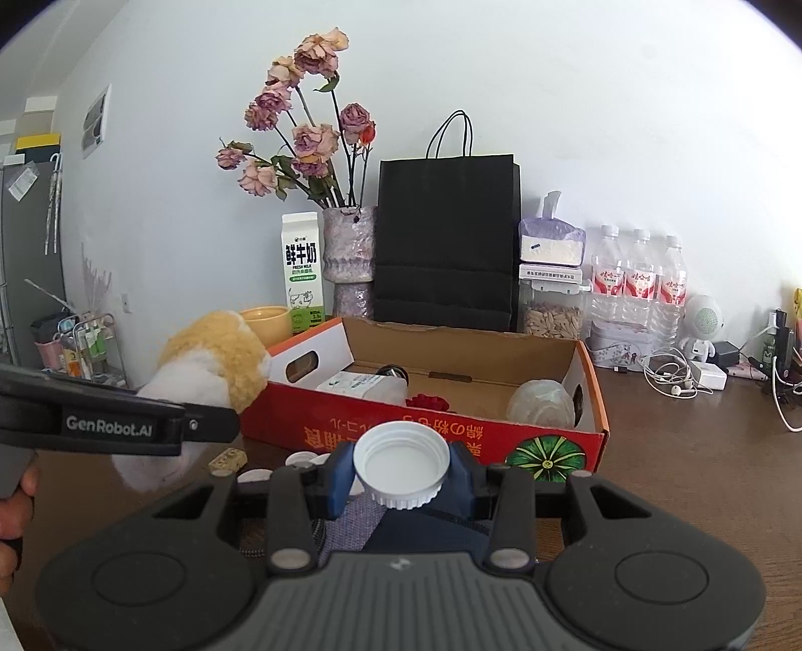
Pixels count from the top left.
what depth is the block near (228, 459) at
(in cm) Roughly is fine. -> 30cm.
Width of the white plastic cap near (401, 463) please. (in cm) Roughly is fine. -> 3cm.
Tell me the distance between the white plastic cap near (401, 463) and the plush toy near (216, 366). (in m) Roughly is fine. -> 0.12m.
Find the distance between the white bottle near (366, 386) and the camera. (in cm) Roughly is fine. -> 36cm.
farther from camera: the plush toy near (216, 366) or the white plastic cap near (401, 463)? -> The plush toy.
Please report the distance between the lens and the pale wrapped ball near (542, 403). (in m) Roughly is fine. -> 0.30m.
